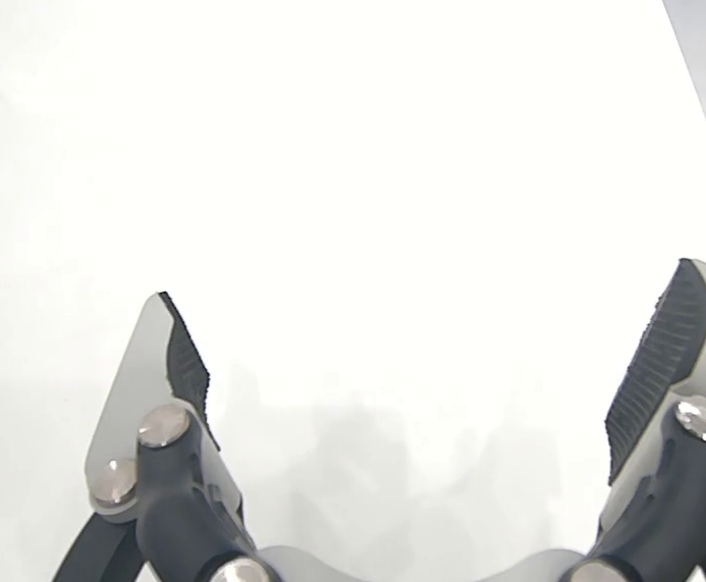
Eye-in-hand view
What's the camera depth reading for the surface at 57,394? No need to be exact. -> about 20 centimetres
what is distance of the surface at 633,223 to the camera
No need to be exact. -> about 23 centimetres
Give the depth of the surface at 311,360 relative to the camera. No need to be exact. -> about 20 centimetres
Is the surface at 640,532 farther from the camera than the surface at 164,147, or is it the other way around? -> the surface at 164,147
What's the camera depth reading for the surface at 126,130? No need to be exact. -> about 26 centimetres
What is the distance between the surface at 164,147 and the surface at 633,223, measured point to point? No need to be exact. -> about 24 centimetres
What depth would a depth sensor at the camera report for the surface at 25,120? No need to be exact. -> about 26 centimetres
Compute the norm of the vector from the surface at 311,360 to the surface at 25,120. No need to be exact. -> about 19 centimetres
